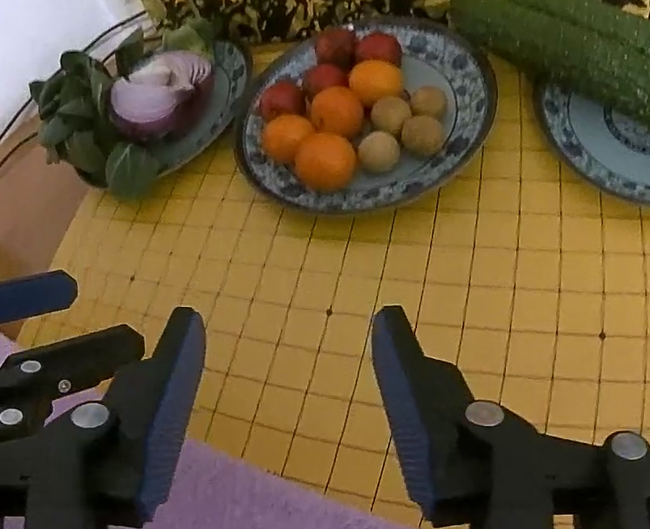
Relative to the camera, the surface at (535, 517) sits at a depth of 0.059 m.
The distance between the lens and the surface at (570, 37) is 0.235 m.
Between the surface at (202, 496) and the surface at (471, 53), the one that comes first in depth is the surface at (202, 496).
Measured in 3D, the distance from the surface at (431, 232) to the surface at (306, 352) is 0.094 m.
Measured point to point, the surface at (471, 53) and the surface at (202, 496) are 0.310 m apart.
The range from the camera to the surface at (306, 352) is 0.261 m.
The depth of the surface at (431, 232) is 0.272 m.
The camera sees the surface at (304, 145) at a depth of 0.282 m.
